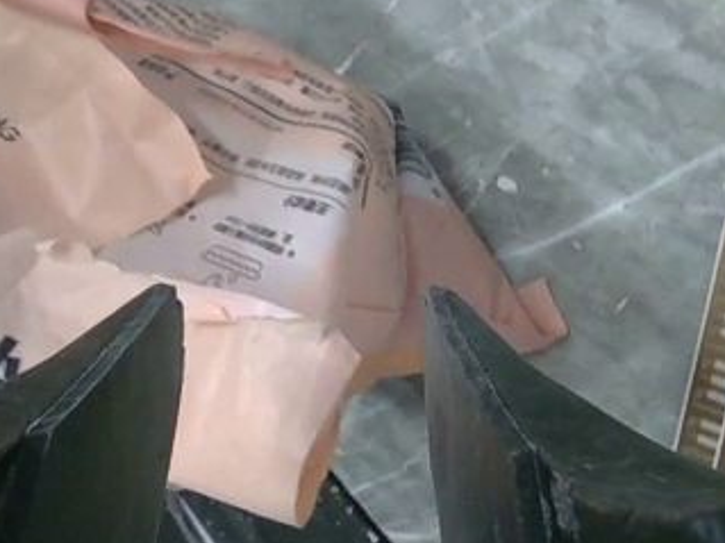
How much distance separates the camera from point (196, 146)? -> 261 millimetres
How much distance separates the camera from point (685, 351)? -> 304 millimetres
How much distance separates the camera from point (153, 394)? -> 126 millimetres
